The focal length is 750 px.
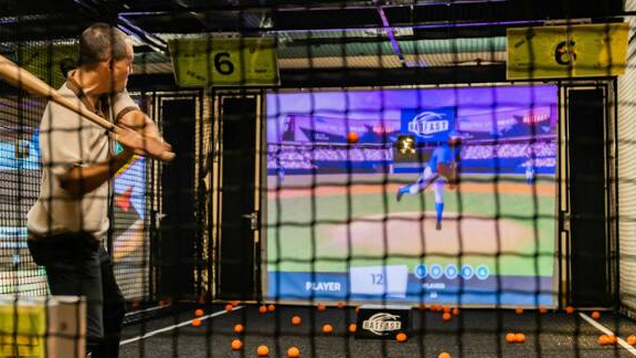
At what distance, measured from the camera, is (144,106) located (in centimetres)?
575

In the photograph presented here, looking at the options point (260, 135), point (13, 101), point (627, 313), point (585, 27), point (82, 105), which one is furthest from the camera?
point (260, 135)

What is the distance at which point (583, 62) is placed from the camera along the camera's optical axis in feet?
17.7

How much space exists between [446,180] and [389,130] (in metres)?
0.71

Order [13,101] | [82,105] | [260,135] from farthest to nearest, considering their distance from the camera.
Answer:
1. [260,135]
2. [13,101]
3. [82,105]

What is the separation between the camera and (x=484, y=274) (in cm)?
705

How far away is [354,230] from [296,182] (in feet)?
2.42

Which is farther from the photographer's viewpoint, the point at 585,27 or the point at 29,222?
the point at 585,27

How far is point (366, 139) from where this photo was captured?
7.21 meters

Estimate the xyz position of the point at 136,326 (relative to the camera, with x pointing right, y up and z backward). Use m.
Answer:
(-1.39, -1.12, -5.67)

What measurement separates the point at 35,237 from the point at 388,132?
5141 mm

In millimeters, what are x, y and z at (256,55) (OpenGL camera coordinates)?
(-464, 930, -5701)

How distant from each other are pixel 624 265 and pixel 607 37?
2.33 metres

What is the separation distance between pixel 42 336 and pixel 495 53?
6.19 meters

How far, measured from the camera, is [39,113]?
4.69 m

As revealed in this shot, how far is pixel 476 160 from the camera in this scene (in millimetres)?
7065

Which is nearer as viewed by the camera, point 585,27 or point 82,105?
point 82,105

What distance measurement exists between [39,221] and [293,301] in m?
5.17

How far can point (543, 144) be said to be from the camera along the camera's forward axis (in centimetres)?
694

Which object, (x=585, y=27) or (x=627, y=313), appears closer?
(x=585, y=27)

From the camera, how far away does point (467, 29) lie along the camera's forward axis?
6.90 metres

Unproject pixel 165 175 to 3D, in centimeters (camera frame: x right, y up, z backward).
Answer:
(-155, 4, -758)

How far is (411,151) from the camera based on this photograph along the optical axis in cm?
706
